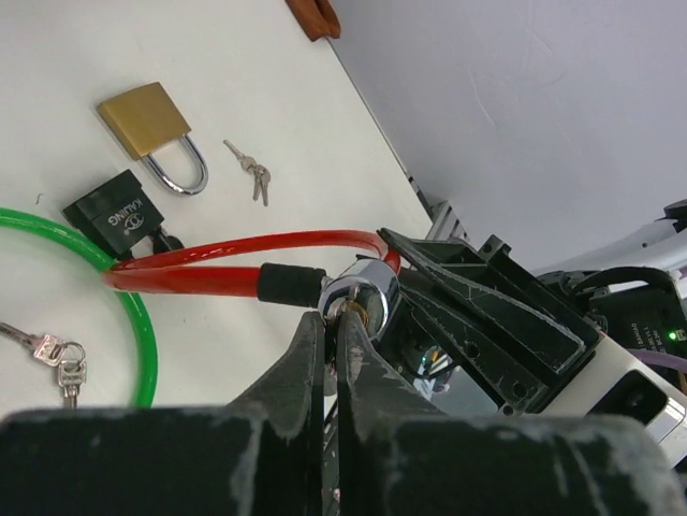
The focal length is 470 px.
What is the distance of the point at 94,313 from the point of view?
12.81 inches

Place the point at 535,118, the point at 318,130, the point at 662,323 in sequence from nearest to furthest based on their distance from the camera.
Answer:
the point at 662,323
the point at 318,130
the point at 535,118

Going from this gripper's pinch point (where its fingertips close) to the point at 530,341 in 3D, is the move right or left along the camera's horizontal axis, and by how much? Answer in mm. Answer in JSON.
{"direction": "right", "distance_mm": 104}

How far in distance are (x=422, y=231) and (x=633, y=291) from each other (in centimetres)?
44.9

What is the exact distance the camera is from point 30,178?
317mm

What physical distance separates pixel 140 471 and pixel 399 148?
83.3 cm

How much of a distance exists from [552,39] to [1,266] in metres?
0.70

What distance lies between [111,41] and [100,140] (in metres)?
0.10

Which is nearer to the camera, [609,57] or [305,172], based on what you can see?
[305,172]

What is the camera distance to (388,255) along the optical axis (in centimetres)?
25.5

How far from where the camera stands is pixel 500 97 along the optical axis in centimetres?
72.0

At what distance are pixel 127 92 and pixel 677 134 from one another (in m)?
0.71

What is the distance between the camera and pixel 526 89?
0.70 m

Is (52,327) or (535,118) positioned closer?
(52,327)

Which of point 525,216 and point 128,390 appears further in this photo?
point 525,216

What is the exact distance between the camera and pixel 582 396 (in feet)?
0.80

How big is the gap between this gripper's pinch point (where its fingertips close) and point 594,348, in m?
0.17

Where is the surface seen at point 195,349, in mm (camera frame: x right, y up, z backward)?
(-121, -75, -378)

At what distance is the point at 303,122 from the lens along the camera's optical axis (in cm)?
58.5

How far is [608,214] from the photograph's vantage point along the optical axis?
0.75 meters

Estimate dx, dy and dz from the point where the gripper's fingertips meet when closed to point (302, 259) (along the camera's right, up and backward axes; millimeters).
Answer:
(-42, 17, -358)

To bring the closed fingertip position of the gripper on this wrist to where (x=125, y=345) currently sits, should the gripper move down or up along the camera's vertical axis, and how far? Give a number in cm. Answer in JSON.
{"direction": "down", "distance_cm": 4.5}

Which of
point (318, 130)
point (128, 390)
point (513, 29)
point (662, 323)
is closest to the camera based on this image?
point (662, 323)

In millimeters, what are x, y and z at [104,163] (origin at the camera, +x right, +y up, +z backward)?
(-189, 74, -363)

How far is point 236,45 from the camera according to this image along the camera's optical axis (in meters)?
0.53

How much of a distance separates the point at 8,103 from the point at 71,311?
0.15 m

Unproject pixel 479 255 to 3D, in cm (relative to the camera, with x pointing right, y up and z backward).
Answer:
(8.7, 0.2, -29.9)
